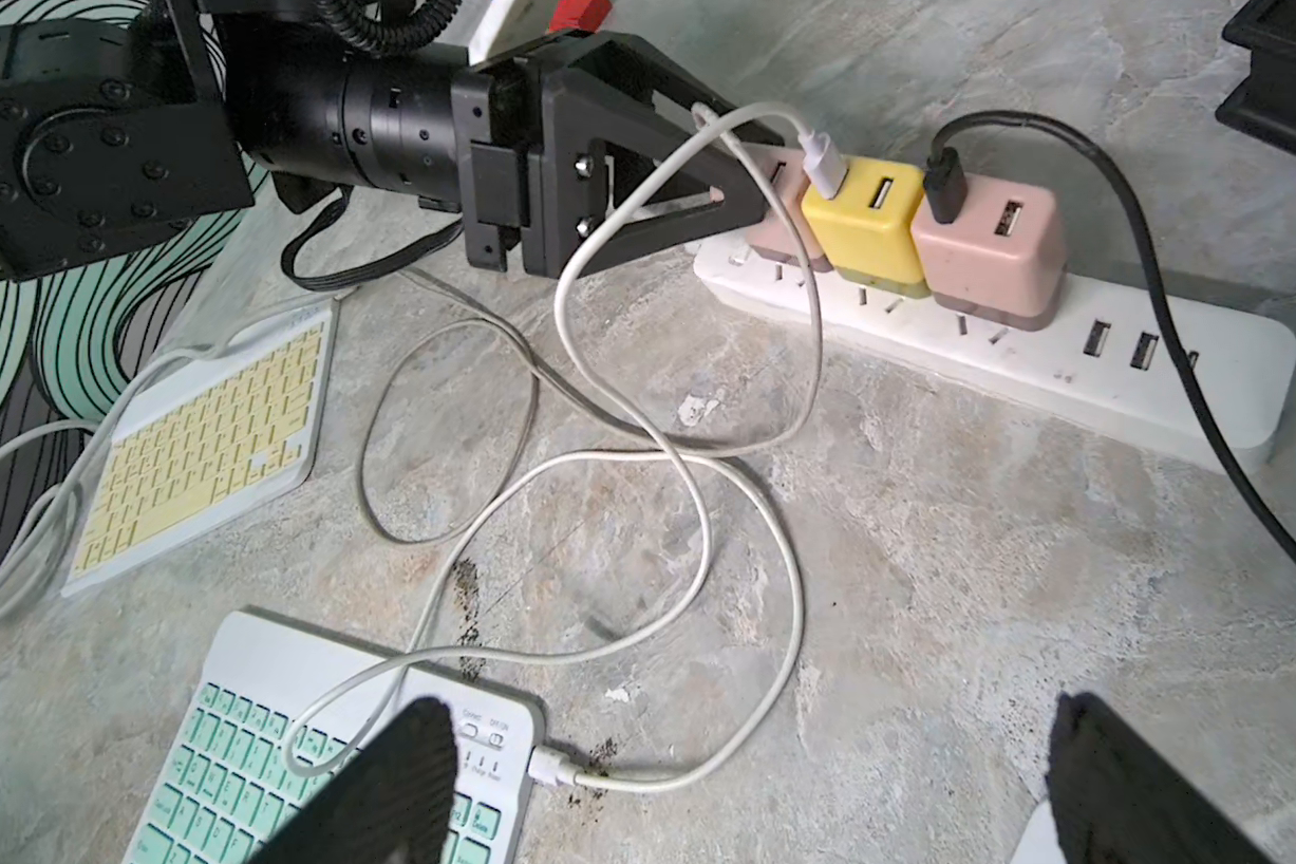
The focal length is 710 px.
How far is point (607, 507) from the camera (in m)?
0.322
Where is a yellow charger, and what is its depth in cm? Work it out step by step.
Pixel: (862, 220)
Opposite edges: (859, 158), (868, 285)
Span in pixels = √((868 - 859)² + (285 - 158)²) = 127 px
Real span ≈ 4.6 cm
Distance = focal length × real span / span in pixels = 710 × 4.6 / 127 = 25.7 cm
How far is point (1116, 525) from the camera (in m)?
0.228
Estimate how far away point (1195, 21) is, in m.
0.285
